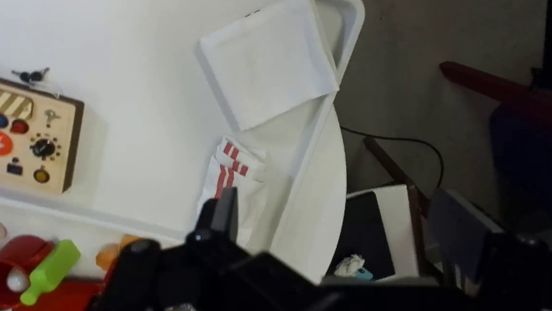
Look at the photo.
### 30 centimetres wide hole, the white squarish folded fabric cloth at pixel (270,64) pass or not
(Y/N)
Y.

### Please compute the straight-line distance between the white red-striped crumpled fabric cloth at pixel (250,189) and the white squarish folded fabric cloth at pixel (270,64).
The white red-striped crumpled fabric cloth at pixel (250,189) and the white squarish folded fabric cloth at pixel (270,64) are 19.3 centimetres apart.

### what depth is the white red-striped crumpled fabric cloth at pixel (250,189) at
The distance from the camera to the white red-striped crumpled fabric cloth at pixel (250,189) is 55.9 centimetres.

